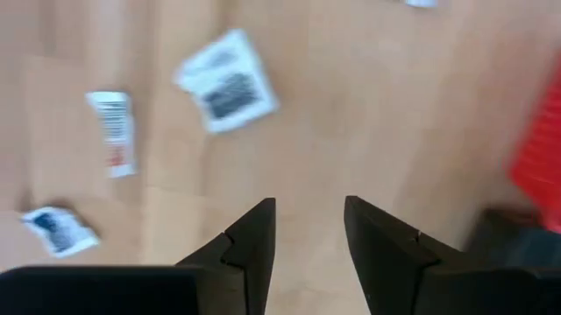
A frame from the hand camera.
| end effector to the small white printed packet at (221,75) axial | 3.7 inches |
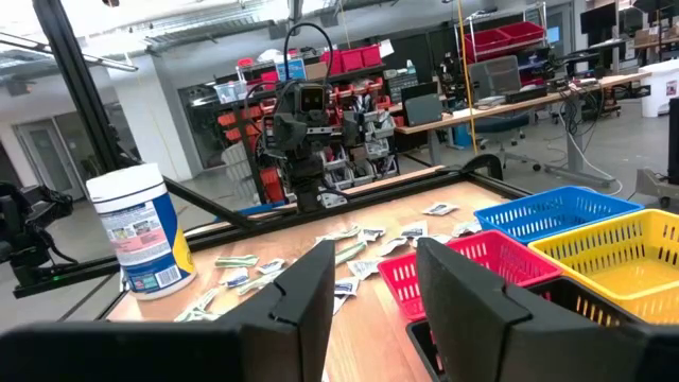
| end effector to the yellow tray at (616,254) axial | 9.1 inches |
